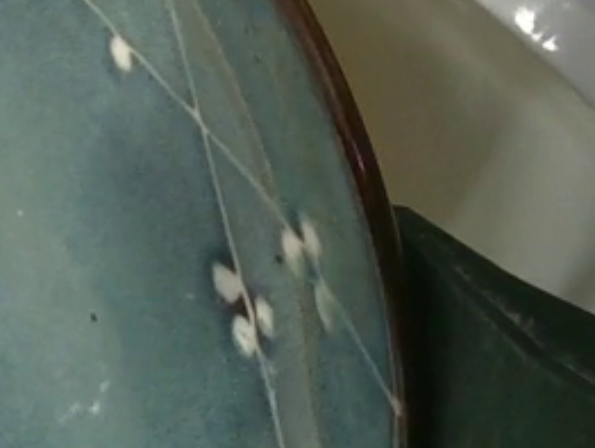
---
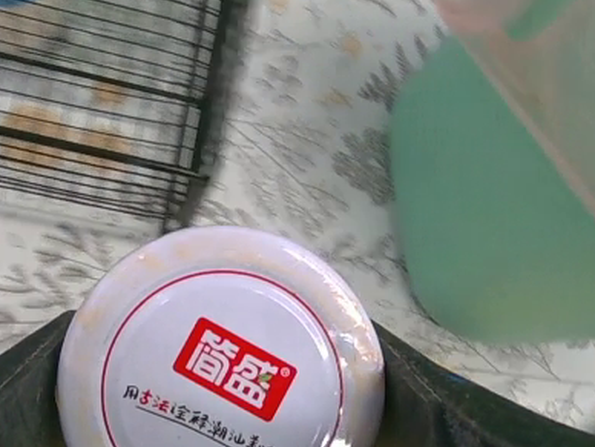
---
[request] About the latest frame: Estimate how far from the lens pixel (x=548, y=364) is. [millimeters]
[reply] 401
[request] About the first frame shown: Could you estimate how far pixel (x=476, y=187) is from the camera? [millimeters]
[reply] 201
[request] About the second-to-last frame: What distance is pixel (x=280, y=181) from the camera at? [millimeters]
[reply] 130
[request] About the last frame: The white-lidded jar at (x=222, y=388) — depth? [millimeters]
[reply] 106
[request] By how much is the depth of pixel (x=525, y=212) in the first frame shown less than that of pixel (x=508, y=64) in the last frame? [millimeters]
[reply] 33
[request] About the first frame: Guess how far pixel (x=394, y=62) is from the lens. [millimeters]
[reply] 197
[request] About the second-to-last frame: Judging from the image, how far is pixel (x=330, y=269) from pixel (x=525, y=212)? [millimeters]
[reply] 84
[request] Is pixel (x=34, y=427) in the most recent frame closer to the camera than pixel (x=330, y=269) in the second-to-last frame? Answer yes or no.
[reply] Yes
